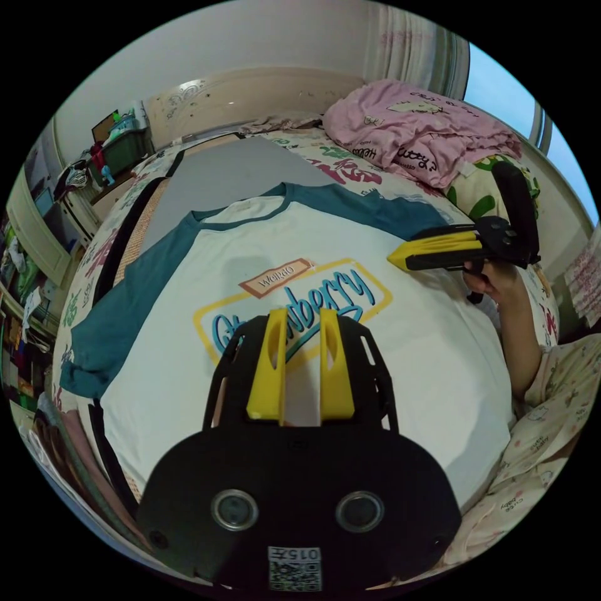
In this photo, of the point at (292, 354) and the point at (233, 255), the more distant one is the point at (233, 255).
Of the point at (307, 432) and the point at (424, 245), the shallower in depth is the point at (307, 432).
Seen from the camera, the point at (173, 286) lies at a depth of 19.8 cm.
Between the point at (168, 230) and the point at (233, 248), the one that comes first in depth is the point at (233, 248).
